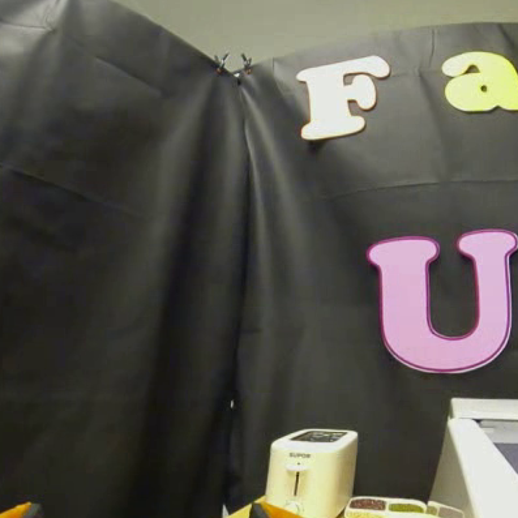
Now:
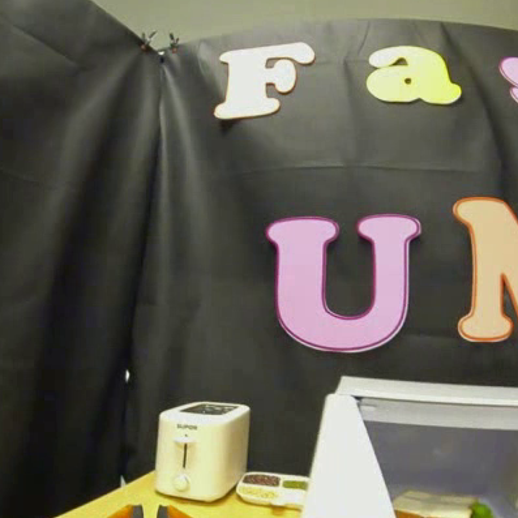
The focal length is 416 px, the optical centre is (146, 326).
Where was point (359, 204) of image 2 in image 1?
[456, 220]
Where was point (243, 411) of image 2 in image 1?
[352, 437]
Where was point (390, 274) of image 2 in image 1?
[493, 291]
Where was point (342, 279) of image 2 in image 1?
[445, 299]
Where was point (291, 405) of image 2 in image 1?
[397, 428]
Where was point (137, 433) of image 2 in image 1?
[243, 463]
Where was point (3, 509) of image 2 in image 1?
out of view
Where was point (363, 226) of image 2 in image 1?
[463, 243]
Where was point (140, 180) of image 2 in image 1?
[236, 206]
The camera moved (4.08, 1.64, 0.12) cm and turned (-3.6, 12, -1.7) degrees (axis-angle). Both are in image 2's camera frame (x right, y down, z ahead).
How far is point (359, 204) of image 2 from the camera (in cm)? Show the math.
In image 1: (456, 220)
Lens distortion: too large to triangulate
Estimated depth ≈ 72.1 cm
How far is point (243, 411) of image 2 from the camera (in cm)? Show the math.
In image 1: (352, 437)
Lens distortion: too large to triangulate
Estimated depth ≈ 73.5 cm
